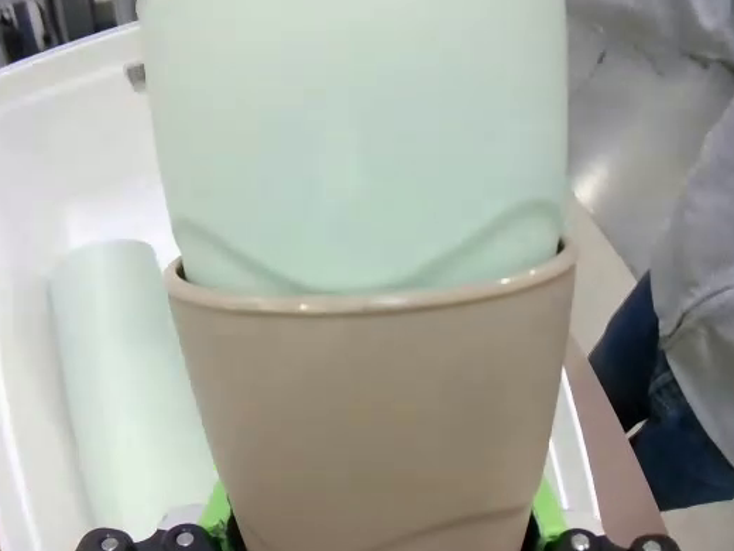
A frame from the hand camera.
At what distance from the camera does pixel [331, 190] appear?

61 mm.

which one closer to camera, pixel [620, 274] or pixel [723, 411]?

Pixel [723, 411].

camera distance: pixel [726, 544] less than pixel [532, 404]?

No.

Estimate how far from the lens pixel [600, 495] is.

394 mm.

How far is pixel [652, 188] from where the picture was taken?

2163 mm.

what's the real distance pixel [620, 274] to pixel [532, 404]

1971 mm.

